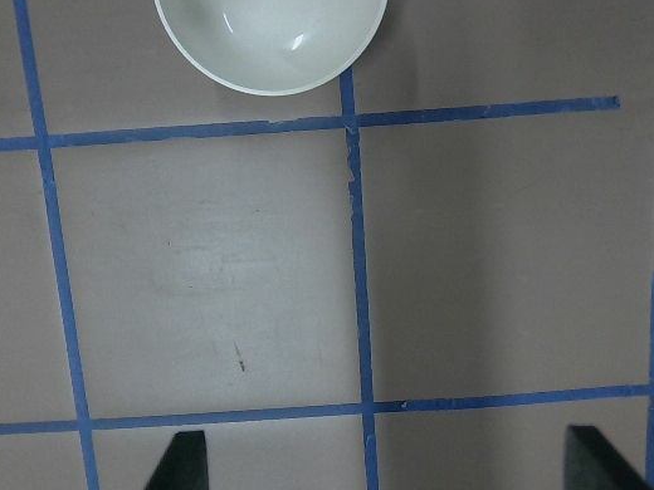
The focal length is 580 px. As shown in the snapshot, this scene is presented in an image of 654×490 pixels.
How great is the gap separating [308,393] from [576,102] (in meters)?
0.316

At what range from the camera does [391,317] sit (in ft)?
1.565

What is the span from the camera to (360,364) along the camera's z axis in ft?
1.593

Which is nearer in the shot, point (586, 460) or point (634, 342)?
point (586, 460)

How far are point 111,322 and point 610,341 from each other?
410mm

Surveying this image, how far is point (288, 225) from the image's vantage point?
464mm

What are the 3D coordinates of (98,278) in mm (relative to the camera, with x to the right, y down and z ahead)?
(-184, 27, 475)

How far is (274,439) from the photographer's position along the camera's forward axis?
1.642 ft

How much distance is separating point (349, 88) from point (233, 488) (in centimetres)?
35.1

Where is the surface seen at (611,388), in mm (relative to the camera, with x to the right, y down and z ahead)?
(238, 120, 486)

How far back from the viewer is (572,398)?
0.488m

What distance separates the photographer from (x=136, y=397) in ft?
1.625

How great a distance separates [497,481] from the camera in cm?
50.5

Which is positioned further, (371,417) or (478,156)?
(371,417)

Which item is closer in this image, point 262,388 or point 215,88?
point 215,88

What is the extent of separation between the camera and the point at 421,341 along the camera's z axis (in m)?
0.481

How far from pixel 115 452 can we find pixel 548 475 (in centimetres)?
37.2

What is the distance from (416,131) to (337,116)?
62 millimetres

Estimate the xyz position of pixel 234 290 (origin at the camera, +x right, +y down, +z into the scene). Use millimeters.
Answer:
(-75, 37, 475)

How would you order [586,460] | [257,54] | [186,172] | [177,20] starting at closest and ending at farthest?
[586,460], [177,20], [257,54], [186,172]

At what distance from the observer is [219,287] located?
47.5 cm

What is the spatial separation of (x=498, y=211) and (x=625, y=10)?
175 millimetres

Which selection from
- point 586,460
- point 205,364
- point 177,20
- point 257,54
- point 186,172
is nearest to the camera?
point 586,460
